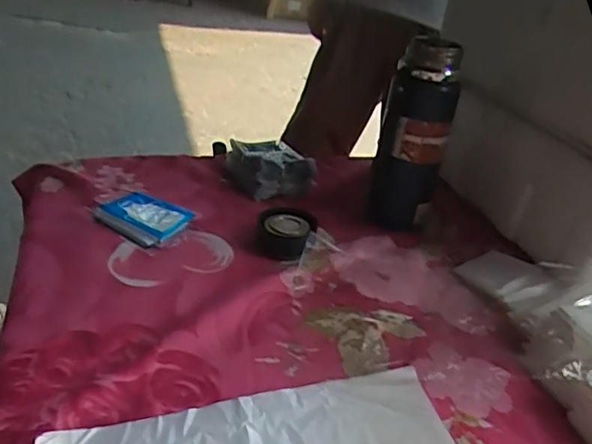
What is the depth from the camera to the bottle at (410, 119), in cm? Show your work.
Opposite edges: (438, 35), (390, 228)
Real size across the view ~ 22.9 cm
Size in the image = sqrt((438 - 390)**2 + (228 - 35)**2) = 199 px
Focal length ~ 570 px
Distance from the camera = focal length * real size / size in the image = 570 * 22.9 / 199 = 65.6 cm
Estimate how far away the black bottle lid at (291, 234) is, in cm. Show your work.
Opposite edges: (256, 230), (317, 230)
Real size across the view ~ 6.8 cm
Size in the image = 317 - 256 = 61 px
Distance from the camera = focal length * real size / size in the image = 570 * 6.8 / 61 = 63.5 cm
